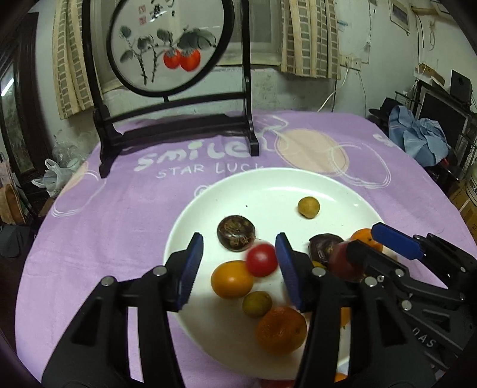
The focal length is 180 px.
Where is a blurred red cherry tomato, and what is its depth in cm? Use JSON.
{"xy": [261, 260], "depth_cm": 14.6}
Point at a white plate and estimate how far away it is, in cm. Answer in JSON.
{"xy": [268, 185], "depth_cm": 25.7}
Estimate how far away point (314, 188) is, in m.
0.246
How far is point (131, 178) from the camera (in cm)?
30.8
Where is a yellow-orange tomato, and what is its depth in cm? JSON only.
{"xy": [232, 279], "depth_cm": 13.9}
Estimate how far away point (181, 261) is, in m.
0.087
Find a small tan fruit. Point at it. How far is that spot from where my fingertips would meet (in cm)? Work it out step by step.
Where the fingertips would meet: pixel (238, 237), depth ≈ 13.1 cm
Small tan fruit: pixel (309, 206), depth ≈ 21.5 cm
Forward = object depth − fingertip depth = 21.5 − 13.1 = 8.4 cm
Right of the fingertips ≈ 8.8 cm
Down from the fingertips ≈ -1.3 cm
Straight-line distance = √(forward² + right² + down²) = √(8.4² + 8.8² + (-1.3)²) = 12.2 cm
